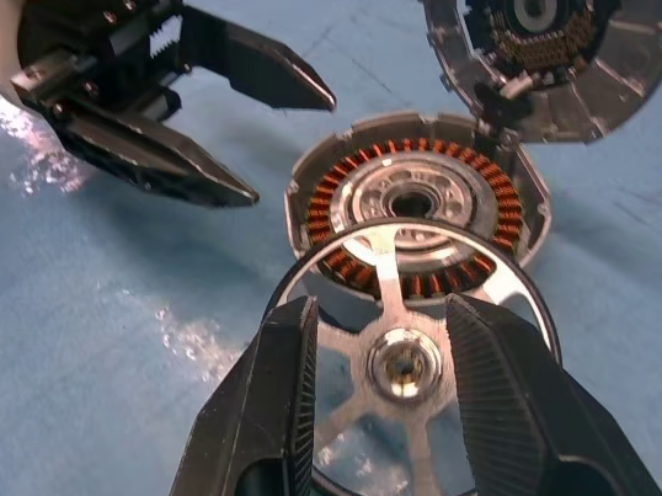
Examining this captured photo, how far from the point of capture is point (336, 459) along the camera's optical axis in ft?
0.50

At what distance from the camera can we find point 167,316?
7.55 inches

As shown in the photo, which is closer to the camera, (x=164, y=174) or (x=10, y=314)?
(x=164, y=174)

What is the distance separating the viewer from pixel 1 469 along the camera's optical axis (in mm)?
162

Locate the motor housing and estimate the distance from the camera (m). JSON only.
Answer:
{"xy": [417, 200], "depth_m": 0.185}

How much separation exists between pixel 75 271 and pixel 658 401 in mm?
228

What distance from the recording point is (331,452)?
0.15 metres

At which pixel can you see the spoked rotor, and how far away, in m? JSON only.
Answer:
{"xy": [412, 372], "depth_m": 0.144}

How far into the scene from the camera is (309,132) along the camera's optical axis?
253 mm

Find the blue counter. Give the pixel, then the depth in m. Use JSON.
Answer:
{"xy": [74, 319], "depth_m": 0.195}

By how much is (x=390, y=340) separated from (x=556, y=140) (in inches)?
3.65

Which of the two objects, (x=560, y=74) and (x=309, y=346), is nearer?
(x=309, y=346)

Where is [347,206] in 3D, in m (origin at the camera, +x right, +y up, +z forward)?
(0.006, 0.016, 0.184)

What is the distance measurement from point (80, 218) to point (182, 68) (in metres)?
0.09

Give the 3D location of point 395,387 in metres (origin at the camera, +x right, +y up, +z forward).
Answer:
(0.019, -0.041, 0.144)

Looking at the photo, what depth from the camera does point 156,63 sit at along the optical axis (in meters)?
0.20

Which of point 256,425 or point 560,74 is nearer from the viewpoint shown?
point 256,425

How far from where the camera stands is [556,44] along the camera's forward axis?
0.16 m

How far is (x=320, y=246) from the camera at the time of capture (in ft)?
0.54

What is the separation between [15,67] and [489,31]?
169 millimetres
